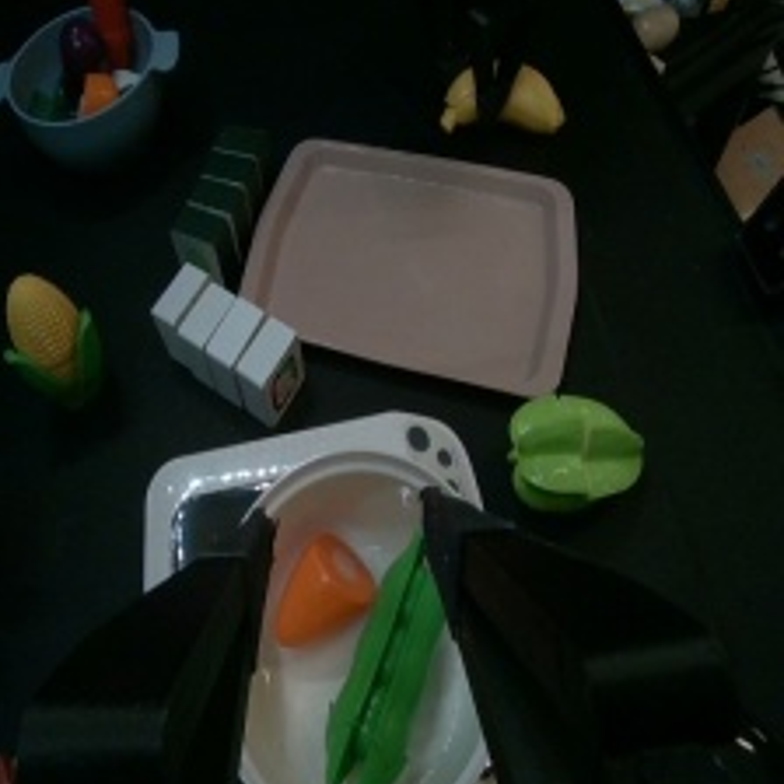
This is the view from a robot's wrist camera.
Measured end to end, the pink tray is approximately 21.8 centimetres.
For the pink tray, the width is 13.9 centimetres.
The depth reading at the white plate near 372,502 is 25.7 centimetres.
